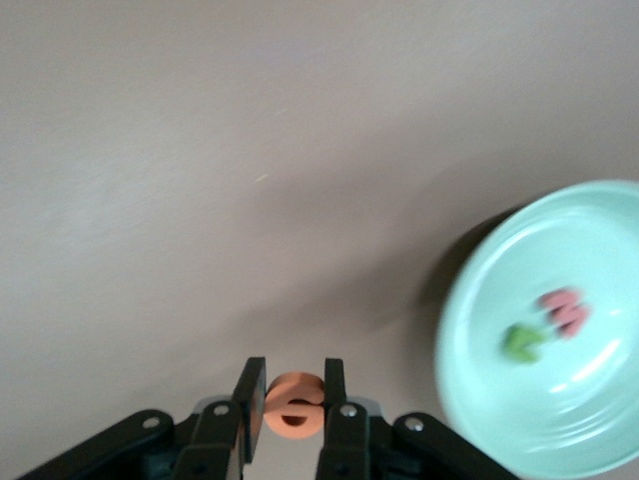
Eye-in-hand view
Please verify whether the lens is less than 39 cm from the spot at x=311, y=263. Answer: Yes
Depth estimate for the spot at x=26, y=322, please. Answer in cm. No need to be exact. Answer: 23
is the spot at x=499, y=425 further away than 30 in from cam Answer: No
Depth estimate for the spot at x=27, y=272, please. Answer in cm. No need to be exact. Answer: 22
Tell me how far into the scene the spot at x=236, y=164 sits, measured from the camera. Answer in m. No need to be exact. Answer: 0.23
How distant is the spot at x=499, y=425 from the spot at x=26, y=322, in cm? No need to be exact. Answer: 31
